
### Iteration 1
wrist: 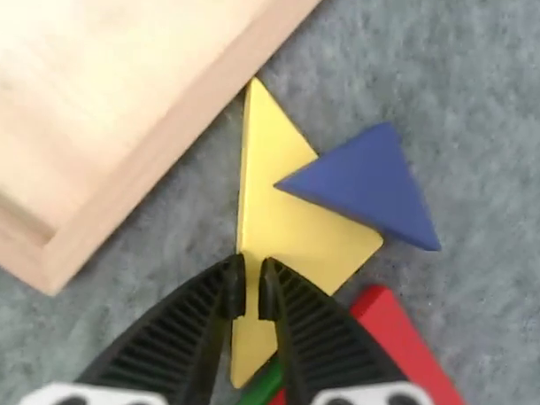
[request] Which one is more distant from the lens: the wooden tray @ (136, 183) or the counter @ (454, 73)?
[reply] The counter.
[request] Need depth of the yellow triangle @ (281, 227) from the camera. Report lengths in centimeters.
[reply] Approximately 13.6 centimetres.
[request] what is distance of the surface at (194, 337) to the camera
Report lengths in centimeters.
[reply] Approximately 9.2 centimetres.

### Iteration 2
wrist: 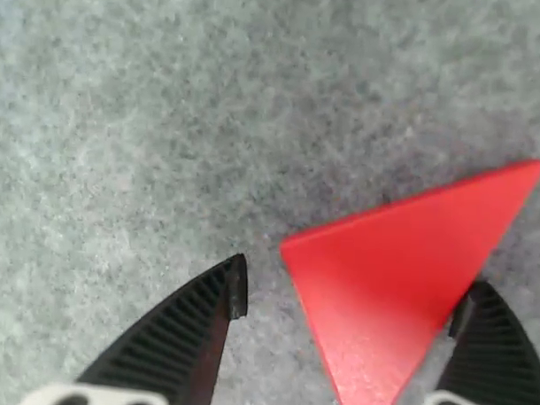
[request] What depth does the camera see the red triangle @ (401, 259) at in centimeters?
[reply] Approximately 10.6 centimetres.
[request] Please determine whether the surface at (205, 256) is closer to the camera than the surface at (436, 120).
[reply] No.
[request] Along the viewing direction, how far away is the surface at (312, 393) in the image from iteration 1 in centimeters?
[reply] Approximately 7.9 centimetres.
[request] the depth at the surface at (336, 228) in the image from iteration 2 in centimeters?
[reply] Approximately 10.7 centimetres.

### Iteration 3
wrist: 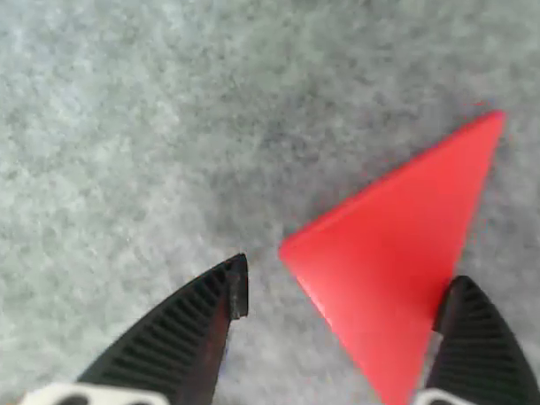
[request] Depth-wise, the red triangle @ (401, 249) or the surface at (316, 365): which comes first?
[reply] The red triangle @ (401, 249).
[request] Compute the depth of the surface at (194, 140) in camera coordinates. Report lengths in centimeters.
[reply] Approximately 11.5 centimetres.
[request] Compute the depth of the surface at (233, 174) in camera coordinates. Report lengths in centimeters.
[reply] Approximately 11.7 centimetres.

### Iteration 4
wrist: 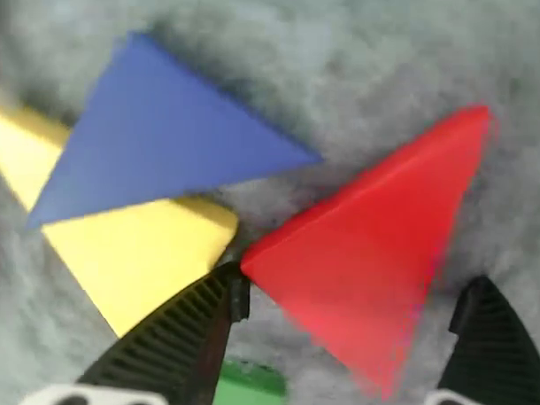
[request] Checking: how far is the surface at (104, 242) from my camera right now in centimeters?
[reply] Approximately 11.0 centimetres.
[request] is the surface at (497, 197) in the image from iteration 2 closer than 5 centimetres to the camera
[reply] No.
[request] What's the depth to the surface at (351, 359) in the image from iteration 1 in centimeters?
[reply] Approximately 8.7 centimetres.
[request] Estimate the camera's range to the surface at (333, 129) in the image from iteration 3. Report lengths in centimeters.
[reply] Approximately 11.1 centimetres.
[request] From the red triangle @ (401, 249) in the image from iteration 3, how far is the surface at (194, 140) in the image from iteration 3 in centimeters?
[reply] Approximately 6.5 centimetres.
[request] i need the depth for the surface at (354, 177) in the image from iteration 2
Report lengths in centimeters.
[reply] Approximately 11.1 centimetres.
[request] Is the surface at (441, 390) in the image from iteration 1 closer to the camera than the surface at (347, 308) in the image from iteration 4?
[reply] No.
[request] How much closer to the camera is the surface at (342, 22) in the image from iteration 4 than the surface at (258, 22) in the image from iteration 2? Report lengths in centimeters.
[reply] 2.4 centimetres.
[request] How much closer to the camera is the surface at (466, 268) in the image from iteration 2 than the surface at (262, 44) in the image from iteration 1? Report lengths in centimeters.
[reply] 2.0 centimetres.
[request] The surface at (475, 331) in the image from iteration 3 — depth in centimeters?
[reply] Approximately 9.4 centimetres.
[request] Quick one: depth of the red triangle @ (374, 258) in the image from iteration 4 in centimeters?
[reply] Approximately 10.8 centimetres.
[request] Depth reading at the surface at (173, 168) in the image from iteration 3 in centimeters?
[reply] Approximately 11.8 centimetres.
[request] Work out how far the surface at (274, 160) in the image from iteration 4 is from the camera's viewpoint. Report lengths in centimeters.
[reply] Approximately 9.5 centimetres.
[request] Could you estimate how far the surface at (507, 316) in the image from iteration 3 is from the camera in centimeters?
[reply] Approximately 12.3 centimetres.
